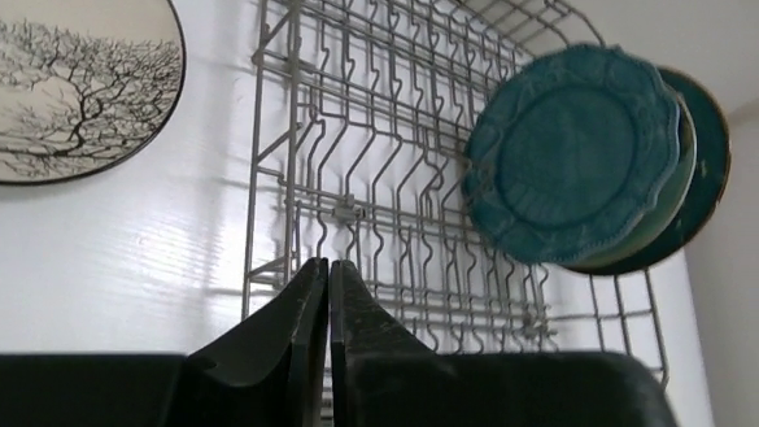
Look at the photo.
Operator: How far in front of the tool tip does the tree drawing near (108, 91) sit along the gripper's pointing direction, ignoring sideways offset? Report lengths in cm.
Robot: 19.7 cm
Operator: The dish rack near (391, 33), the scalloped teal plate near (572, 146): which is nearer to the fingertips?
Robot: the scalloped teal plate
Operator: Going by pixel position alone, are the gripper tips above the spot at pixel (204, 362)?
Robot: yes
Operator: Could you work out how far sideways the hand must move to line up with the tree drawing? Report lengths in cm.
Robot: left 15.5 cm
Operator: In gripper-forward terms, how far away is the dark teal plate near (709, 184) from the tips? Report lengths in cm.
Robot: 19.3 cm
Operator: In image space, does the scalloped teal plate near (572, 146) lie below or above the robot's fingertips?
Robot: above
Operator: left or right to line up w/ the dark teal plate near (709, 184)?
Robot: right
